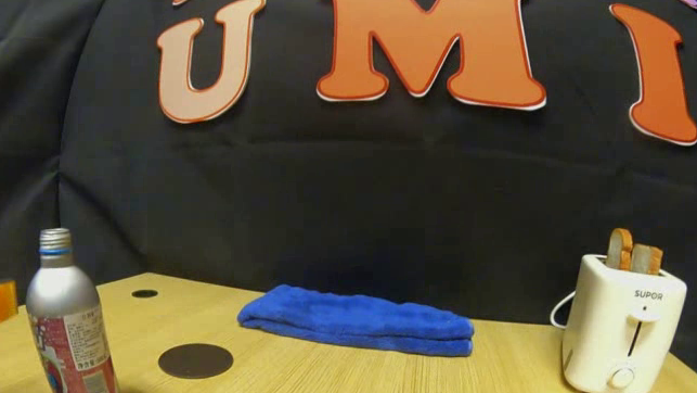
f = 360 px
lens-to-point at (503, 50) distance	0.49 m
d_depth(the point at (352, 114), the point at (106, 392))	0.41 m
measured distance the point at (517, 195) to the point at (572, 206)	0.10 m
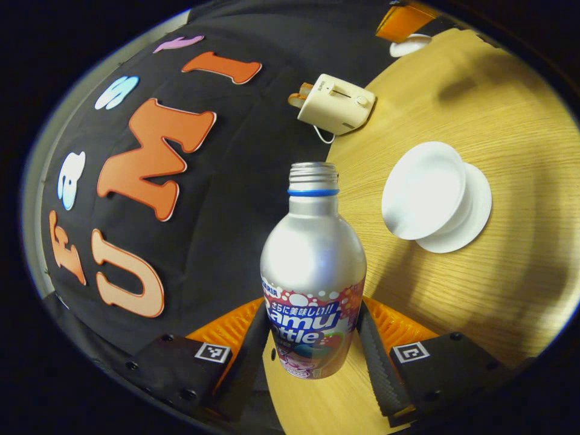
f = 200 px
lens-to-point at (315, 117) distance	0.45 m
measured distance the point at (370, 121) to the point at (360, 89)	0.10 m
